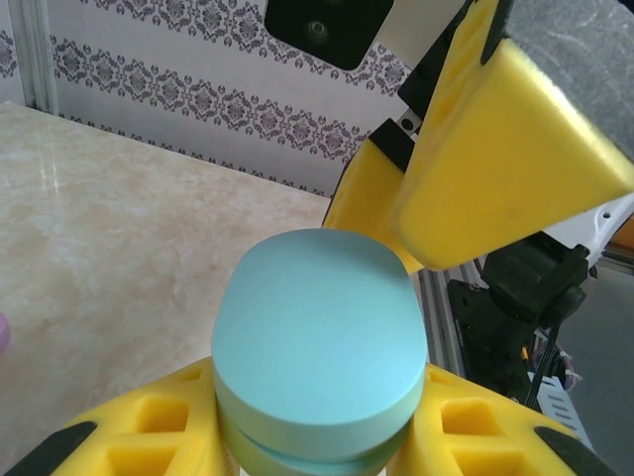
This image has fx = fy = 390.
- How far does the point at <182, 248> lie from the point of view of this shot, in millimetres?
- 459 millimetres
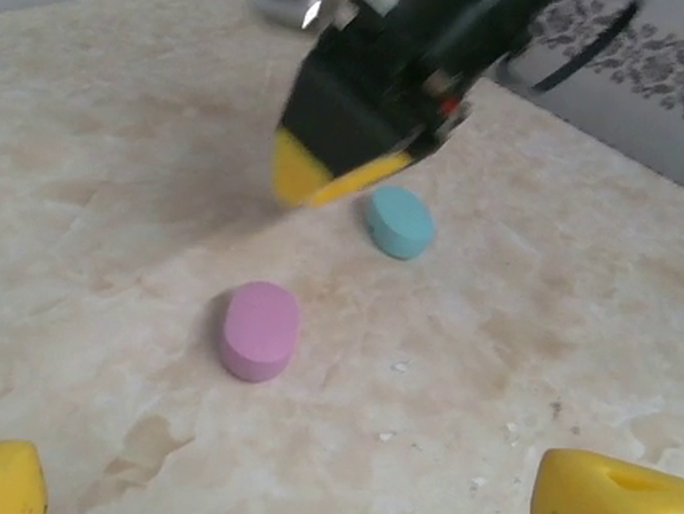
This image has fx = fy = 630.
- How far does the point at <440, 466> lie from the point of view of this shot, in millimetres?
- 350 millimetres
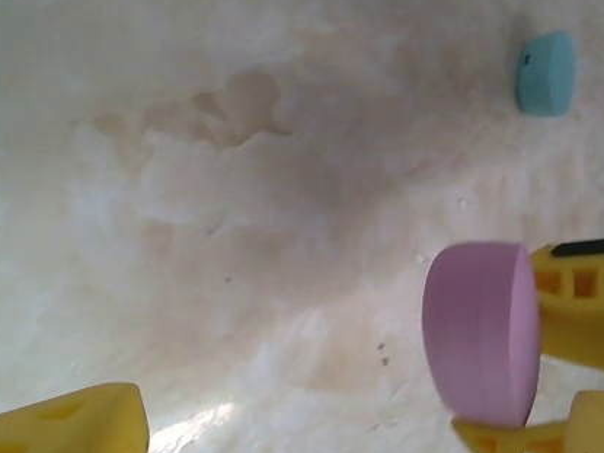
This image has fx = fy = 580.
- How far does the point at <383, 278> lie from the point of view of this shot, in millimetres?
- 273 millimetres
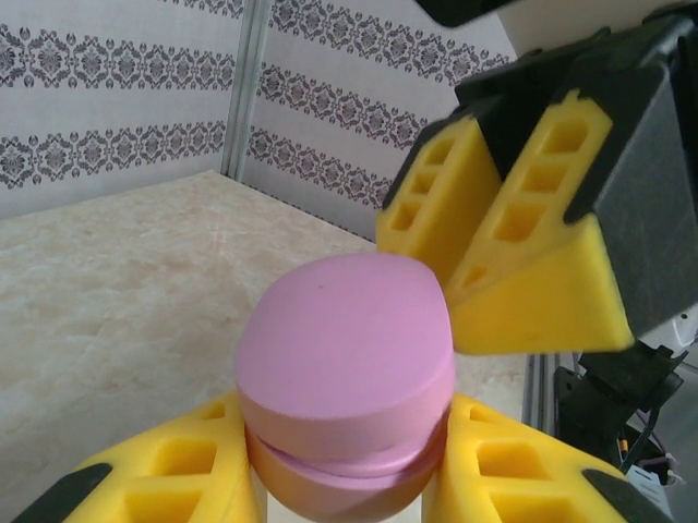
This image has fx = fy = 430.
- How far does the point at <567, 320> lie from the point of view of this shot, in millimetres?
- 91 millimetres
